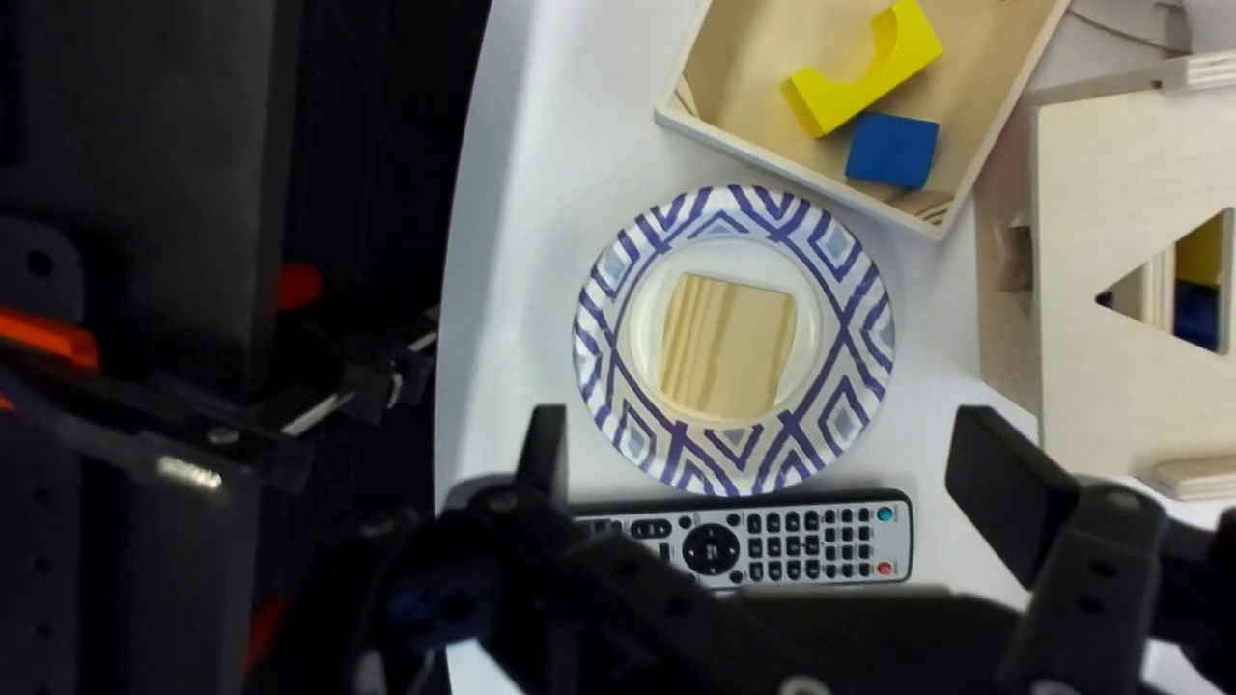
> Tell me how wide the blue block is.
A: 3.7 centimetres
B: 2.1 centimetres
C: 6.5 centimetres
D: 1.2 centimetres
A
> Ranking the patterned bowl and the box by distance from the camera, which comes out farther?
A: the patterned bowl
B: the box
A
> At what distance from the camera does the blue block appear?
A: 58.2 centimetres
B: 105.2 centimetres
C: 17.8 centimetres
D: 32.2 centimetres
D
